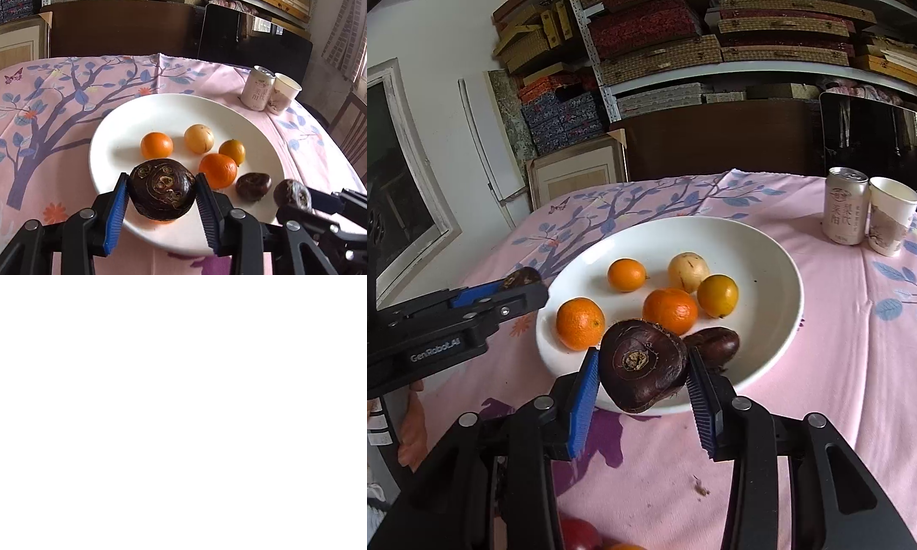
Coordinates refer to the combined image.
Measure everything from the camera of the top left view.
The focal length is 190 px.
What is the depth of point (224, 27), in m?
0.924
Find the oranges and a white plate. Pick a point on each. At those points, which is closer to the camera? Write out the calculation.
Oranges: at (156, 145), depth ≈ 22.5 cm
White plate: at (133, 113), depth ≈ 27.9 cm
Depths: 22.5 < 27.9
Closer: oranges
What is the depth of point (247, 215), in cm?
7.4
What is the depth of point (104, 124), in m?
0.238
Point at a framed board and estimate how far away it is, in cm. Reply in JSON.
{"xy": [7, 55], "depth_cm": 75.9}
